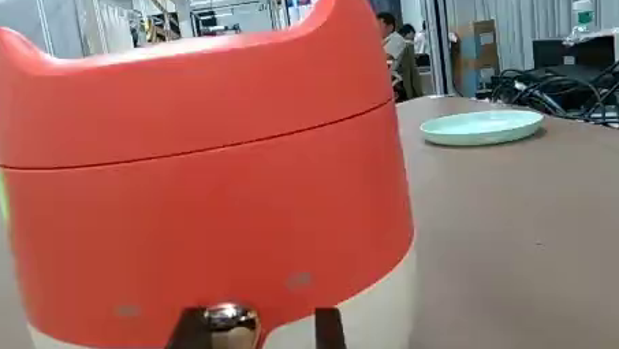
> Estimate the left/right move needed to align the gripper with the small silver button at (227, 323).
0.013 metres to the left
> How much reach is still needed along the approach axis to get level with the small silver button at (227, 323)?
0.012 metres
